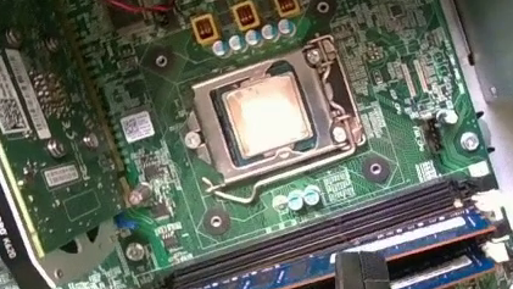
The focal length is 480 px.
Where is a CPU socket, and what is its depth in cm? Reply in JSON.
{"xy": [272, 120], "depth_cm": 20.8}
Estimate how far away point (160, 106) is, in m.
0.213
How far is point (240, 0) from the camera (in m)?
0.211
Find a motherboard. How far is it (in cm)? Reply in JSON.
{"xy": [219, 87], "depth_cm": 20.8}
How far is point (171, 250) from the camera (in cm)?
21.6
